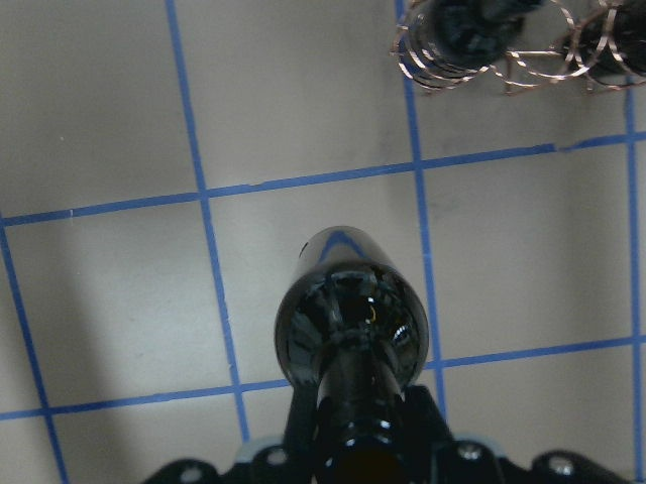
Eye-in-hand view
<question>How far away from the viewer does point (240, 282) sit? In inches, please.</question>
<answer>21.7</answer>
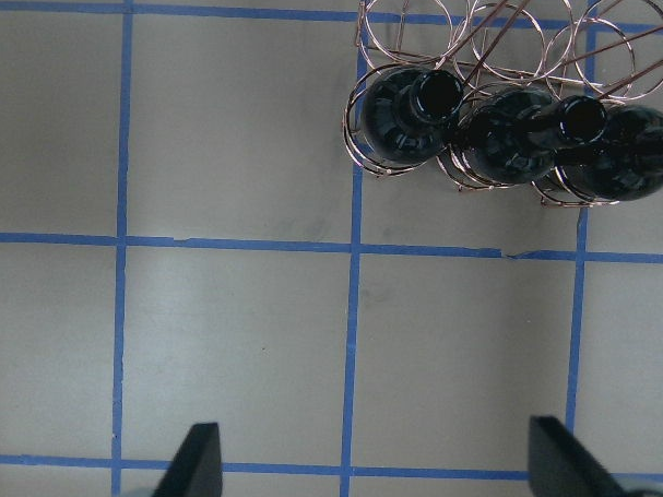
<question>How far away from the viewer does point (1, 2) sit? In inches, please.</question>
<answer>20.4</answer>
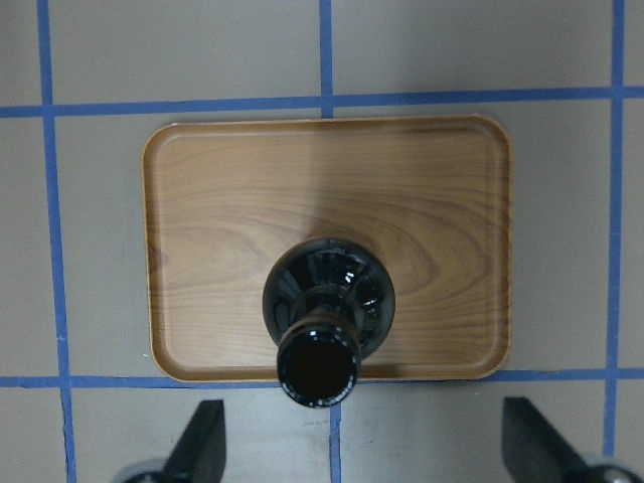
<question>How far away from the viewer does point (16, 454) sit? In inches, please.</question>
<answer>16.7</answer>
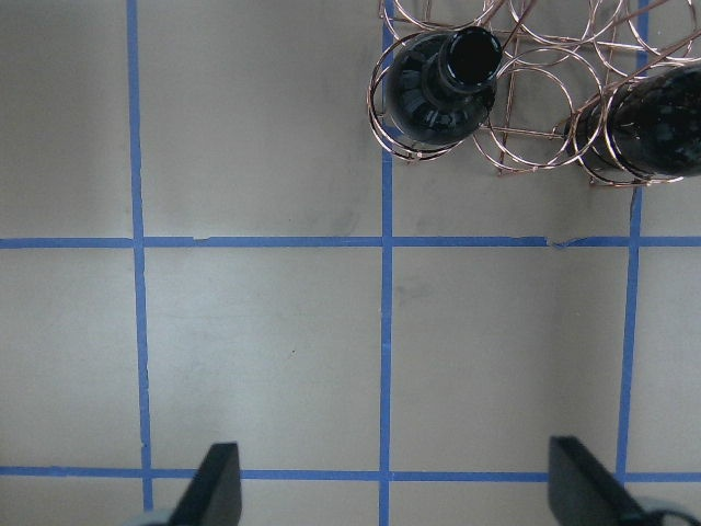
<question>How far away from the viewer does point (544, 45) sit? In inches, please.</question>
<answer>18.8</answer>
